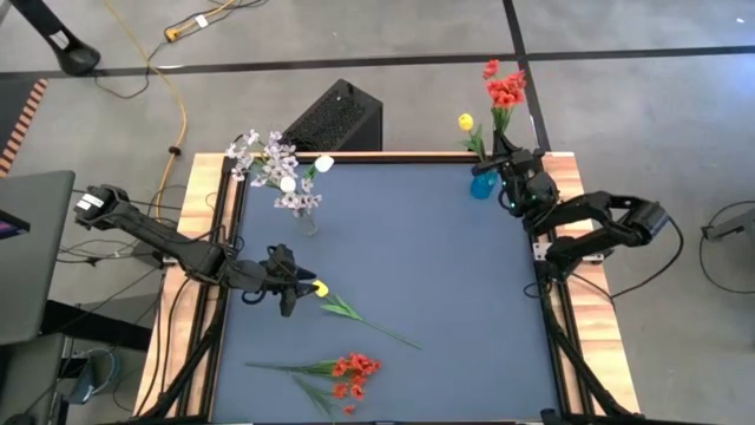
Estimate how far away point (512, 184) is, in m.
0.909
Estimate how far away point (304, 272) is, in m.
0.911
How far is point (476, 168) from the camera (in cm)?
91.2
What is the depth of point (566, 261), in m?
0.891
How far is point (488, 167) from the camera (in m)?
0.907
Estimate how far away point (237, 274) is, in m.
0.733
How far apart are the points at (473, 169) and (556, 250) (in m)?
0.276
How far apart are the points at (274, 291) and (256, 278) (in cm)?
11.4
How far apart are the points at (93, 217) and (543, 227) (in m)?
0.963
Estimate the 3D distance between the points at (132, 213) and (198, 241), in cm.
13.1
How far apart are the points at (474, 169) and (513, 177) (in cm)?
9.3
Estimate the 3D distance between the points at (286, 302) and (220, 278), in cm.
14.4
